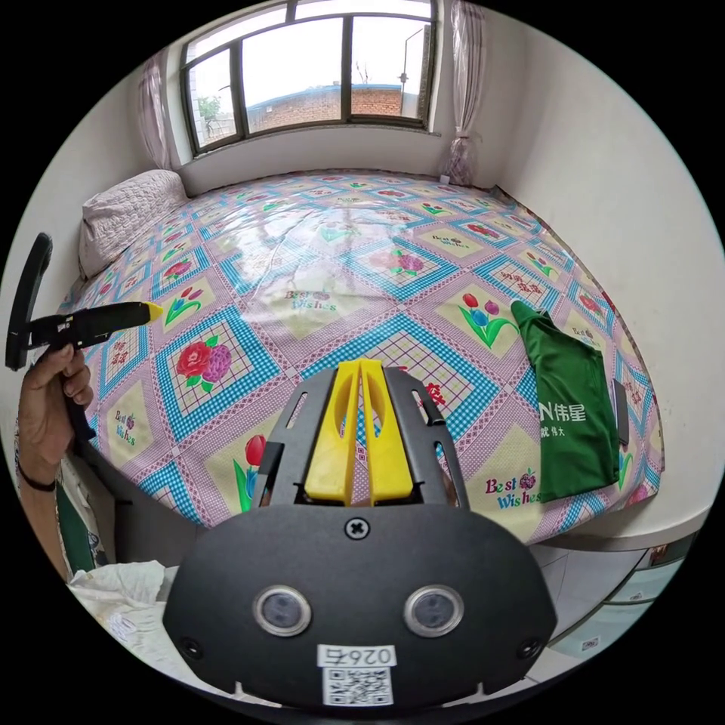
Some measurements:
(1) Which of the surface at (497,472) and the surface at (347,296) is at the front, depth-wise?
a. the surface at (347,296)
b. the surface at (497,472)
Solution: b. the surface at (497,472)
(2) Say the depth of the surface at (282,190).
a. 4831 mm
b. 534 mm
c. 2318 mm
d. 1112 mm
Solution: d. 1112 mm
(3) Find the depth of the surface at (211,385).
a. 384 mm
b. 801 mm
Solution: a. 384 mm
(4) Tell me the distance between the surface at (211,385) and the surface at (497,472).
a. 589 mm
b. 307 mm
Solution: a. 589 mm
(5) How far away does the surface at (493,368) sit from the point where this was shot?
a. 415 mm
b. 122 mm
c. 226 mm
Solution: a. 415 mm
